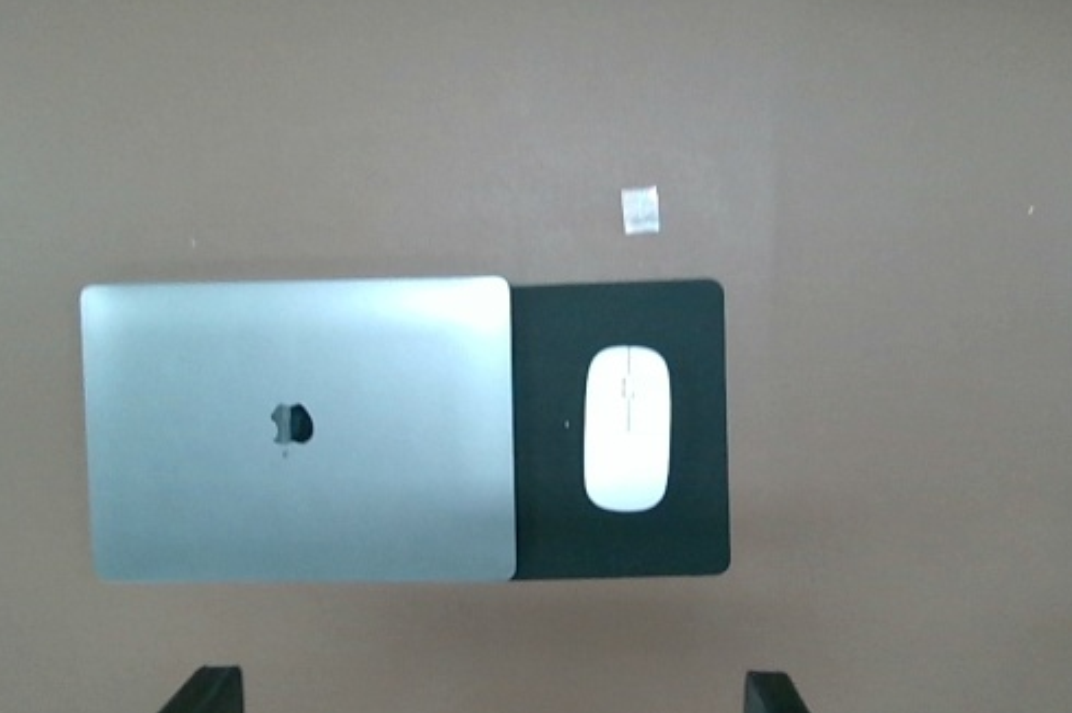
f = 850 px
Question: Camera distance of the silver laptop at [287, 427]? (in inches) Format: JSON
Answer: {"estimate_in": 23}

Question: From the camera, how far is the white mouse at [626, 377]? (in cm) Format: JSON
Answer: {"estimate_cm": 59}

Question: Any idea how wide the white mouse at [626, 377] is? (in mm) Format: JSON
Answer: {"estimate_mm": 57}

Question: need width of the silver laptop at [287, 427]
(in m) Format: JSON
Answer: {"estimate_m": 0.21}

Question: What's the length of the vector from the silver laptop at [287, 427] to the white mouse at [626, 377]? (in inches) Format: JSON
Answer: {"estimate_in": 9}

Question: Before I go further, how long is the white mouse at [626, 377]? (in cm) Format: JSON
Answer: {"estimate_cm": 11}

